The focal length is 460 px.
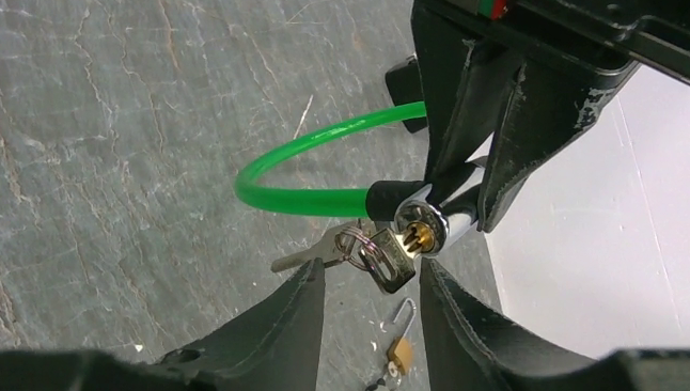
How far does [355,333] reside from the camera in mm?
427

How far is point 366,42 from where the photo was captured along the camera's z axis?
584 millimetres

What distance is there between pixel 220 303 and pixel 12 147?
151mm

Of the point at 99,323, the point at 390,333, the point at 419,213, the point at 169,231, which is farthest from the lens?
the point at 390,333

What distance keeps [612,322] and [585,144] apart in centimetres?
26.2

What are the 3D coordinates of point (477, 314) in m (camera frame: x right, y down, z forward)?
(0.028, 0.025, 0.093)

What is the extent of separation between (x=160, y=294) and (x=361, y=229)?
200 millimetres

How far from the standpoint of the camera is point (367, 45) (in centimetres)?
58.6

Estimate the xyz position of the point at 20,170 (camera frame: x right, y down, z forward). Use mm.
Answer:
(-170, -13, 254)

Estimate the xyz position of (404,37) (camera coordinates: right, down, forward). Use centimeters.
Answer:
(8.8, -22.9, 67.6)

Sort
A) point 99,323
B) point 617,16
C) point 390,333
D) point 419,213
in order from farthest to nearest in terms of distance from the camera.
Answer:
point 390,333, point 99,323, point 419,213, point 617,16

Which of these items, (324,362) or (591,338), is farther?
(591,338)

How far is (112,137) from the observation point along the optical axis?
0.298 meters

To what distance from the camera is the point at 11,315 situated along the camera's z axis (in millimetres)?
233

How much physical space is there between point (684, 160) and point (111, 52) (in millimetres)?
663

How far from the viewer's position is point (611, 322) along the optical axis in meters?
0.636

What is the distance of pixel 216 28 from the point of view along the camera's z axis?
390 millimetres

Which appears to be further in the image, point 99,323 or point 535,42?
point 99,323

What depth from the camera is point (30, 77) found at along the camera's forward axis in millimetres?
270

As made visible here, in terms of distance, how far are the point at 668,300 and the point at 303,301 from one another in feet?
2.223

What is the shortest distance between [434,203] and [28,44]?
258 millimetres

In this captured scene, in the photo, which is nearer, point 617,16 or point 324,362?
point 617,16

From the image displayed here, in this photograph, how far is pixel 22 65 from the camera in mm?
270
